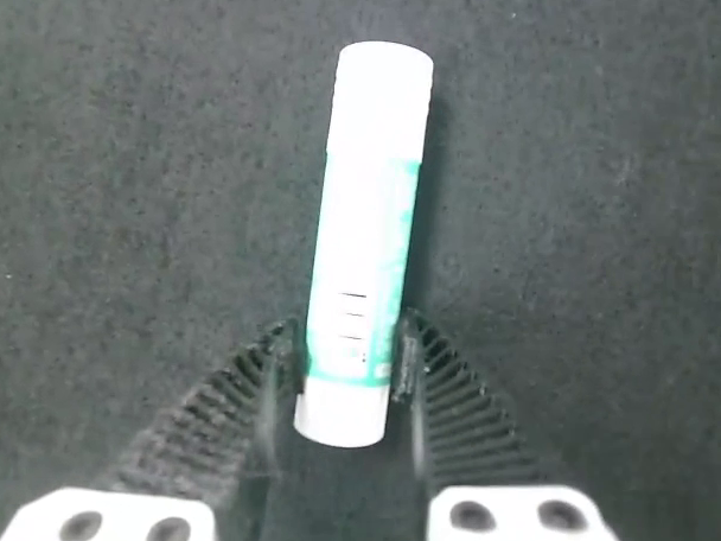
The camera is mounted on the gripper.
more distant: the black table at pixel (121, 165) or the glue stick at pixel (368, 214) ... black table
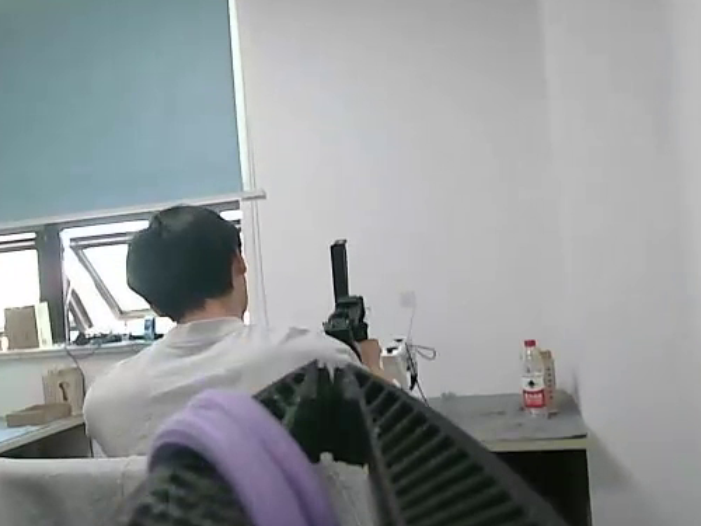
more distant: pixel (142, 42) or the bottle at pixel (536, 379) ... pixel (142, 42)
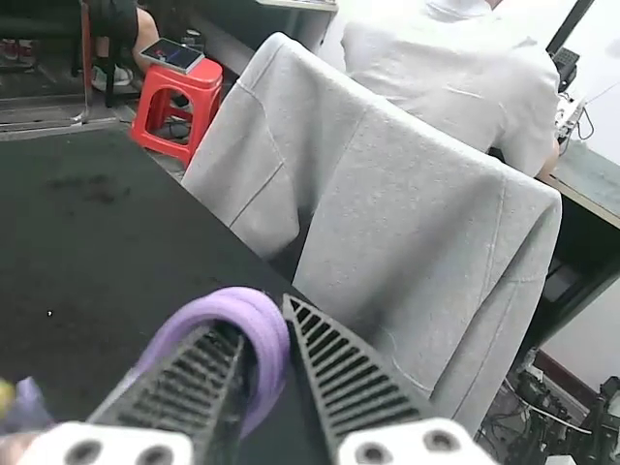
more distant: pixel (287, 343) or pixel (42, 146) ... pixel (42, 146)
